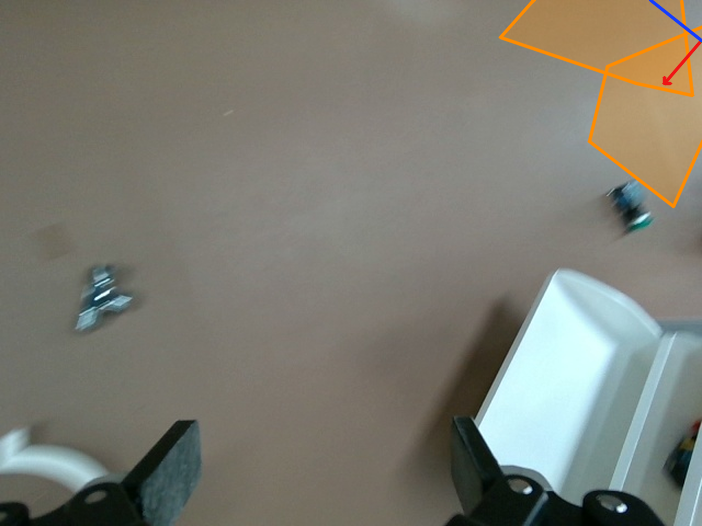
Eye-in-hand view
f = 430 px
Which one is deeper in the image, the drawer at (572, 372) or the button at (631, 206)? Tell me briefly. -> The button.
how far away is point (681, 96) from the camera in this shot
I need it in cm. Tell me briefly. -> Estimated at 82.0 cm.
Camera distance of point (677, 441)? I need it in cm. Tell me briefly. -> Looks like 46.2 cm.
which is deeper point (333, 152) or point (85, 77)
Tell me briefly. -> Looks like point (333, 152).
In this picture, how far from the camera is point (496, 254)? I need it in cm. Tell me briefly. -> Approximately 59.3 cm.
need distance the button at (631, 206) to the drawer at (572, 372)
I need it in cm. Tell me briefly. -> Close to 34.2 cm.
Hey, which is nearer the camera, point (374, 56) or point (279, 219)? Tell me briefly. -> Should be point (279, 219).
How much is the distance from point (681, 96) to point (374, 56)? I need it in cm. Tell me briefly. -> Somewhere around 66.8 cm.
